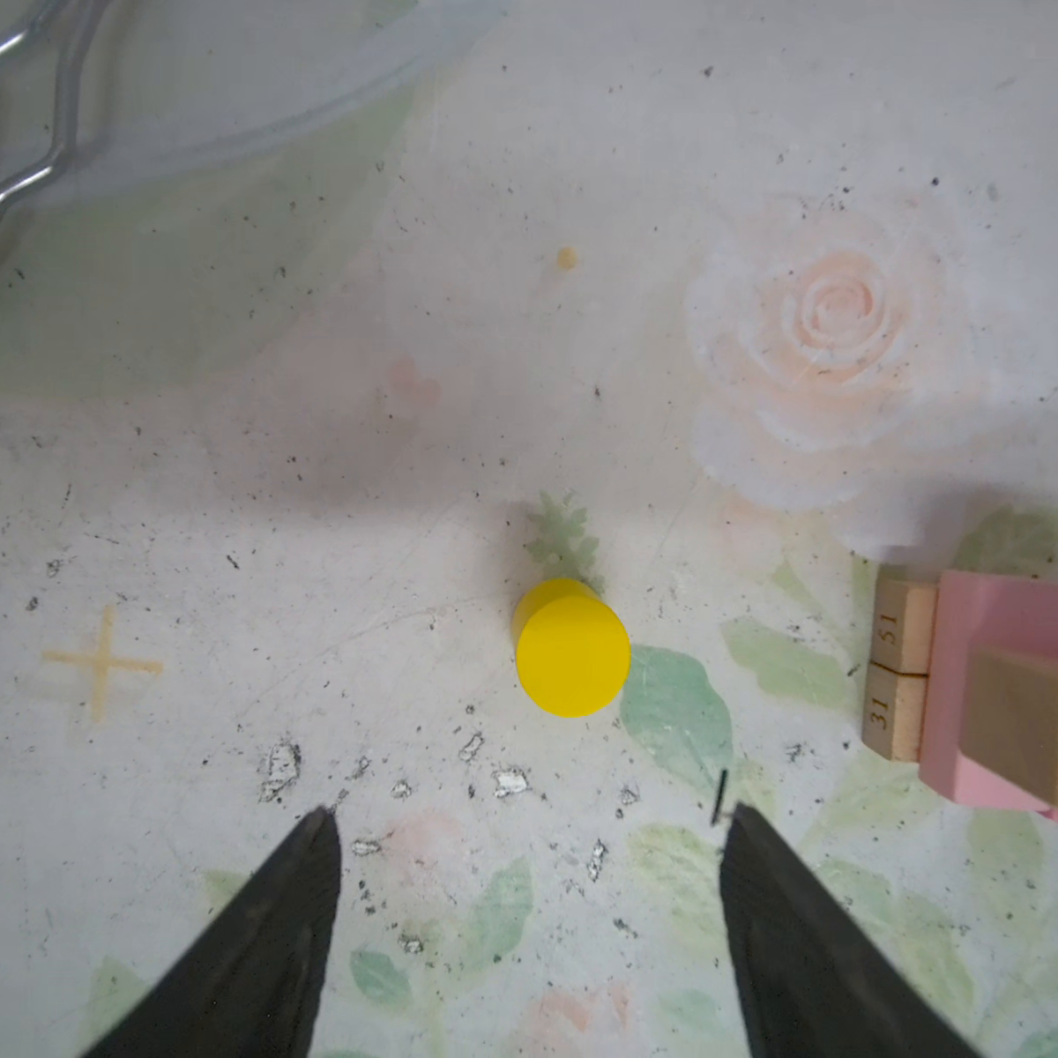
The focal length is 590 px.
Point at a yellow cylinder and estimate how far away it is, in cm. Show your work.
Location: (569, 633)
Edges: (515, 654), (628, 640)
Apparent span = sqrt((628 - 515)^2 + (654 - 640)^2) = 114 px
True span ≈ 2.9 cm
Depth = focal length * true span / apparent span = 590 * 2.9 / 114 = 15.0 cm
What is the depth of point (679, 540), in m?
0.186
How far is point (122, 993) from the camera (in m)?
0.179
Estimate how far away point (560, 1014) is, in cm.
18.8
